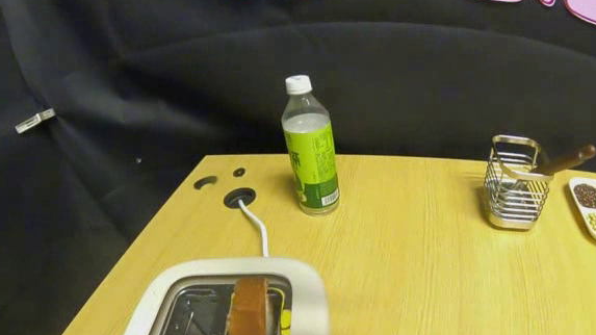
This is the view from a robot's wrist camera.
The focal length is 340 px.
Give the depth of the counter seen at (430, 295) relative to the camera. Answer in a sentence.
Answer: The range from the camera to the counter seen at (430, 295) is 12.6 in.
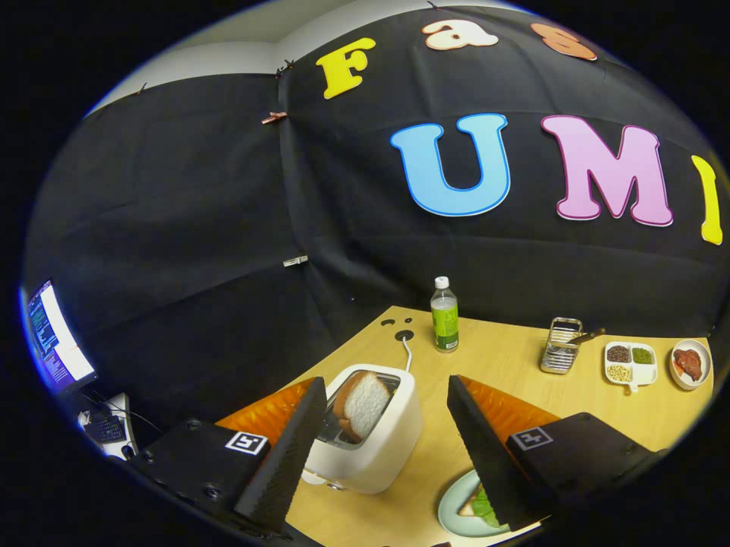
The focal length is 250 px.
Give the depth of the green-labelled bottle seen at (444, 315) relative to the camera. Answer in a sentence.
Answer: The range from the camera to the green-labelled bottle seen at (444, 315) is 20.6 in.
